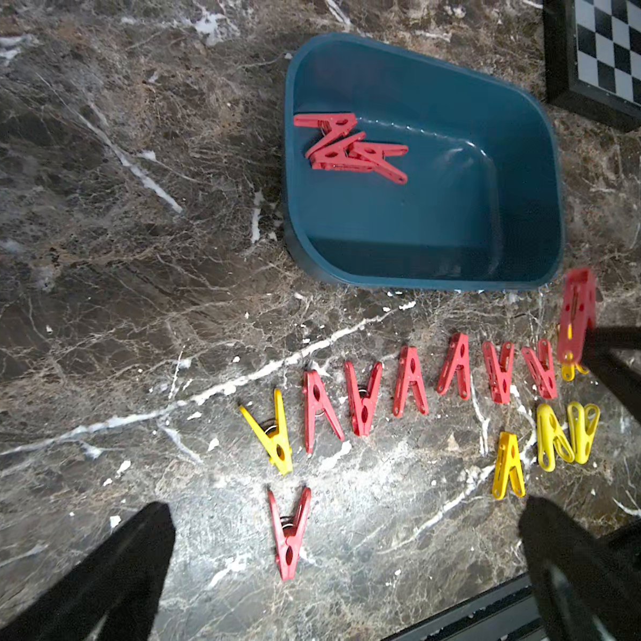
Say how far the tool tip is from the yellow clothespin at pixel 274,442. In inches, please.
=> Around 6.7 in
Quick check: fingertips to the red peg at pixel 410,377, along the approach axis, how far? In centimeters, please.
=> Around 18.4 cm
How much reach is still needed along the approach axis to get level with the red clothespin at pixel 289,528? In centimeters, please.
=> Around 10.4 cm
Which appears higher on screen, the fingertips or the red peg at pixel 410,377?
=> The red peg at pixel 410,377
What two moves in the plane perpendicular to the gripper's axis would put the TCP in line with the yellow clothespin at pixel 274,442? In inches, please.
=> 1.9 in to the left / 4.1 in down
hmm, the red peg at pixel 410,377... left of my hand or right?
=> Right
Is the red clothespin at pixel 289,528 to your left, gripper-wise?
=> Yes
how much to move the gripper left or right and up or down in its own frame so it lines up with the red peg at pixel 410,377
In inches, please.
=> 2.2 in to the right / 3.7 in down
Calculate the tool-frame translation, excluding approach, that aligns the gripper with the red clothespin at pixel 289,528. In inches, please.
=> 1.5 in to the left / 6.4 in down
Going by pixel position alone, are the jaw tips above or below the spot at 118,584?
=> Above
